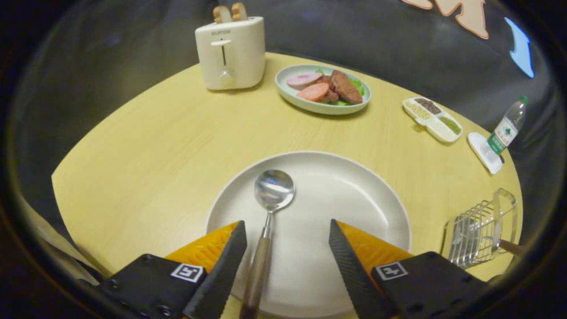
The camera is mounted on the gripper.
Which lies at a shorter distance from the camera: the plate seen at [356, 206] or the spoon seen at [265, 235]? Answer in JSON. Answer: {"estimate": "spoon"}
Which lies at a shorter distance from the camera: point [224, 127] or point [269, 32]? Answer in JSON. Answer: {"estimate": "point [224, 127]"}
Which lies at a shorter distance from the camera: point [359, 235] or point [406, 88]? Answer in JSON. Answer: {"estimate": "point [359, 235]"}
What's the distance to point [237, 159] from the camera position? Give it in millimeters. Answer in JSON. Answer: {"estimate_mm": 256}
